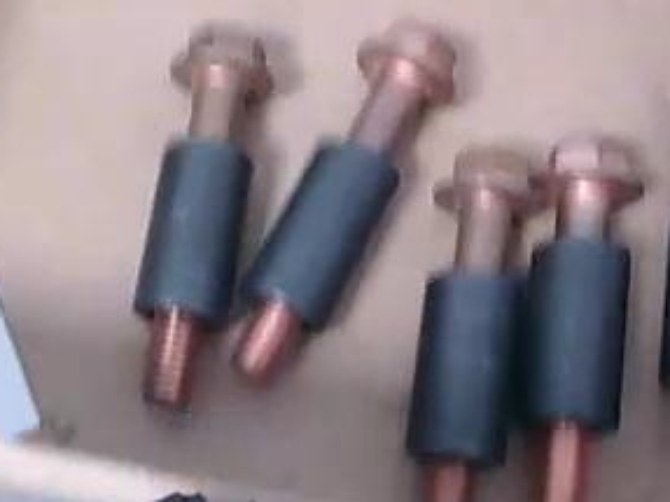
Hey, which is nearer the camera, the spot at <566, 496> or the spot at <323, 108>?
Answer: the spot at <566, 496>
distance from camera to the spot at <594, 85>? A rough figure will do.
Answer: 23 centimeters
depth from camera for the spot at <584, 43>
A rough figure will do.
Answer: 23 centimeters
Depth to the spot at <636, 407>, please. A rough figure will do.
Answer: 20 centimeters
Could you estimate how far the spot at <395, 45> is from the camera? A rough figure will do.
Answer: 22 centimeters
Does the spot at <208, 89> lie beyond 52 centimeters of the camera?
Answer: no
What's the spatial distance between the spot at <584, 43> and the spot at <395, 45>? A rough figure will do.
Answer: 4 centimeters
